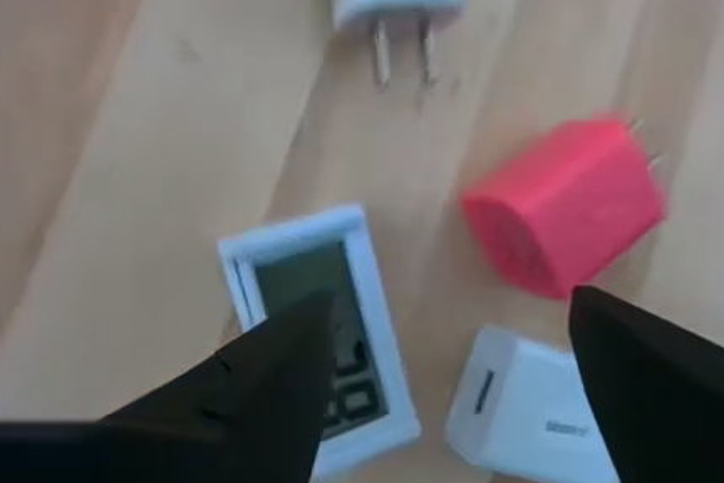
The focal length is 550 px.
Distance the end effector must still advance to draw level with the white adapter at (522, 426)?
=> 0.014 m.
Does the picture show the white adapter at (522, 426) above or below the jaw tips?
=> Below.
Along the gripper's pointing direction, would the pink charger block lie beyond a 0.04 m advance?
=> No.
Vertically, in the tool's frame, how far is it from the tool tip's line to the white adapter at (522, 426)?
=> Down 0.043 m.
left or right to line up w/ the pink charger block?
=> Right.
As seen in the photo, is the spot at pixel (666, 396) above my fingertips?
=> No.
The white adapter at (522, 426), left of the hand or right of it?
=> Right.
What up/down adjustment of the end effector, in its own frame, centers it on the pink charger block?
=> Up 0.013 m.
